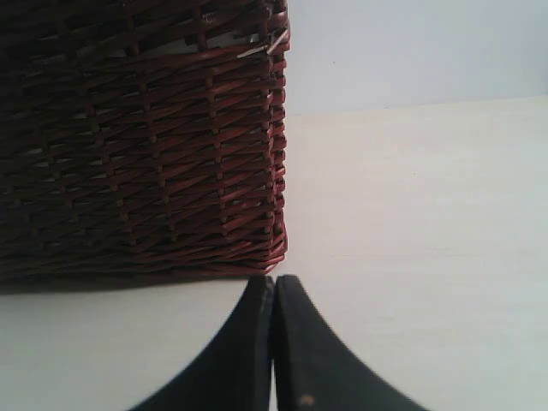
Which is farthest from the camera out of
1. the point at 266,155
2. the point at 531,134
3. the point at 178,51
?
the point at 531,134

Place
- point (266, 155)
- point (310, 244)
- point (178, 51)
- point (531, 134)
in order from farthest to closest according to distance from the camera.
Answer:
point (531, 134) > point (310, 244) > point (266, 155) > point (178, 51)

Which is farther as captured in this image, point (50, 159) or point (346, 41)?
point (346, 41)

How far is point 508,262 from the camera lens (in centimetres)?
36.9

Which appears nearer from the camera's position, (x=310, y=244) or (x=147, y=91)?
(x=147, y=91)

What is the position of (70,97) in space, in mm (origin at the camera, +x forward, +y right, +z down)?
(270, -128, -58)

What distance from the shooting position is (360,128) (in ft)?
2.004

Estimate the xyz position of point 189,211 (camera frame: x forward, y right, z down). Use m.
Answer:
(0.335, -0.066, 0.019)

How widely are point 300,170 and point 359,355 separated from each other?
0.260 metres

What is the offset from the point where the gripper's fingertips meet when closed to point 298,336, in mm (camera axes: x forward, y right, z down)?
(-36, 6, -3)

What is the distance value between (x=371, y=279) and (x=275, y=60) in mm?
200

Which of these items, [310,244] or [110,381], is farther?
[310,244]

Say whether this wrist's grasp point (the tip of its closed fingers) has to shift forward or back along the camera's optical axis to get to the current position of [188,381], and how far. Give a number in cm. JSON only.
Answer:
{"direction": "back", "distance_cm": 5.2}

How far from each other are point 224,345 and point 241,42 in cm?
21.6

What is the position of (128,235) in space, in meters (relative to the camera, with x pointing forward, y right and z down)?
(0.342, -0.117, 0.038)

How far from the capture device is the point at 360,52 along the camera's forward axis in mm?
623

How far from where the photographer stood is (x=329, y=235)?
1.354ft

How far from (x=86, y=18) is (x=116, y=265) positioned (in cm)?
20.5

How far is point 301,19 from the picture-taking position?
595mm

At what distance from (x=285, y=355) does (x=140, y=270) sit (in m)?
0.307

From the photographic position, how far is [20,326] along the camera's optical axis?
0.330m

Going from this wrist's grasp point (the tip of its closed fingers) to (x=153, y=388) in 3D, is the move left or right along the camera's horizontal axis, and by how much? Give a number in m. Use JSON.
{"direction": "left", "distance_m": 0.078}

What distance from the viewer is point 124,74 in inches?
10.27

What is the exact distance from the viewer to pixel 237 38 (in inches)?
10.18

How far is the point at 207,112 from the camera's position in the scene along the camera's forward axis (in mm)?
283

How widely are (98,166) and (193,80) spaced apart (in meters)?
0.097

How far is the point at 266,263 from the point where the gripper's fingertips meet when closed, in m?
0.258
